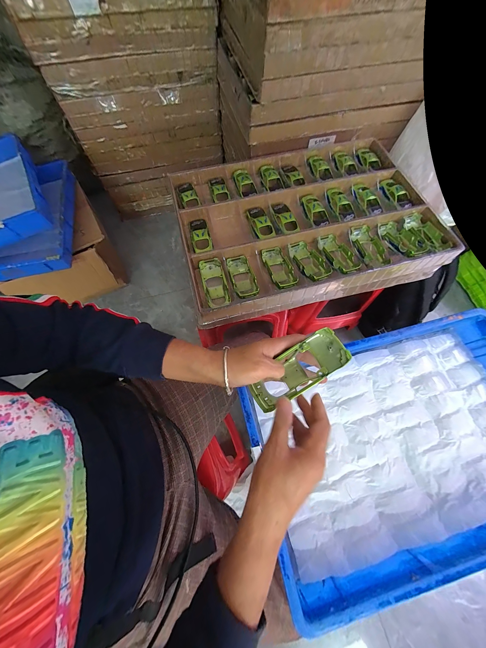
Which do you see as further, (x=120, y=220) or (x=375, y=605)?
(x=120, y=220)

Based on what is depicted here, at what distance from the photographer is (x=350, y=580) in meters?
0.338

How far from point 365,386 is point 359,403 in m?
0.037

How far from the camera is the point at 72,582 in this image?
176 millimetres

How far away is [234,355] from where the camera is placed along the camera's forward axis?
28.1 centimetres

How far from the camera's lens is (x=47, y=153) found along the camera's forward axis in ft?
3.594

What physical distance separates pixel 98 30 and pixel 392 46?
0.921 metres

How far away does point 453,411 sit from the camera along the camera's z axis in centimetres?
44.2

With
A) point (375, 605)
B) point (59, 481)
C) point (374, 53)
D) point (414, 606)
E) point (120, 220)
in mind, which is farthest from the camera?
point (120, 220)

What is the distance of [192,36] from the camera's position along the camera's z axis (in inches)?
31.83

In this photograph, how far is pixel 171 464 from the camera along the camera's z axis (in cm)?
35.9

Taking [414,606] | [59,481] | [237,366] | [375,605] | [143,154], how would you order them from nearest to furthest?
[59,481] < [237,366] < [375,605] < [414,606] < [143,154]

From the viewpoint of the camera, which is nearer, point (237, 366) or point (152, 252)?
point (237, 366)

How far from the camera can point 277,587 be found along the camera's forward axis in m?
0.401

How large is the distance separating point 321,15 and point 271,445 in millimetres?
929

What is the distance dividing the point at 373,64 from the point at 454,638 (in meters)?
1.774

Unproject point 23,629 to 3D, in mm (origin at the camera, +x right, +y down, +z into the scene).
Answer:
(-135, 188, 136)

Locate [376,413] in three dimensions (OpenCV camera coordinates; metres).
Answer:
(0.267, 0.180, 0.442)

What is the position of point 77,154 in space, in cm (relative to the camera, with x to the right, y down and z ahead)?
(-83.2, -84.9, 111.0)

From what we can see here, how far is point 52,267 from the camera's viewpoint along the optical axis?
0.794 m

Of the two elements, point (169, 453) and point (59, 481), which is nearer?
point (59, 481)

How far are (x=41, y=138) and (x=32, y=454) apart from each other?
1.530m

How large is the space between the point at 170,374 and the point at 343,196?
0.644 metres
